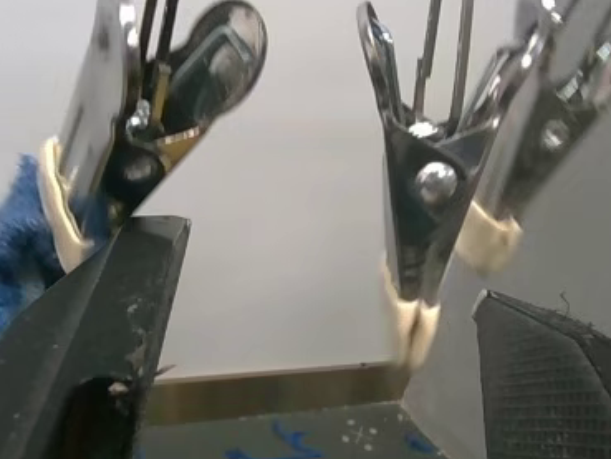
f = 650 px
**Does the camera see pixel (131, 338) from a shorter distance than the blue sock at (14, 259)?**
yes

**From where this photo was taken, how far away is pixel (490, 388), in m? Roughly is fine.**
approx. 0.10 metres

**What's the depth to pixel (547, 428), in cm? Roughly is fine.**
approx. 8 centimetres

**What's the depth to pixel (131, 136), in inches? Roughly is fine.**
approx. 4 inches

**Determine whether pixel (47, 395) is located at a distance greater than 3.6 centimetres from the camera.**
yes

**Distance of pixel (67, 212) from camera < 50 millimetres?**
no

